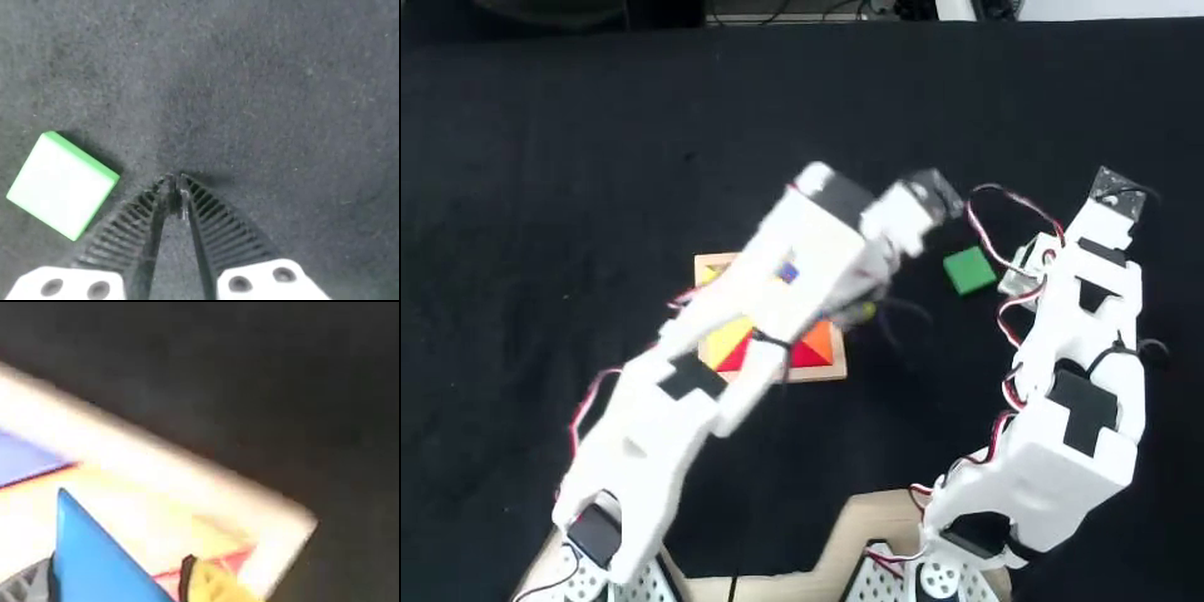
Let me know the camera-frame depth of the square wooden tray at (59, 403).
15 centimetres
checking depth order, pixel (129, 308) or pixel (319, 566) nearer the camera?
Pixel (129, 308)
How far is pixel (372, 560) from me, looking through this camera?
18 centimetres
